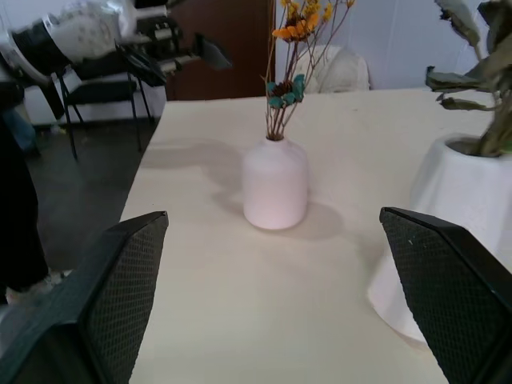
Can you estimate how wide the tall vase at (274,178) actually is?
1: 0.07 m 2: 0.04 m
1
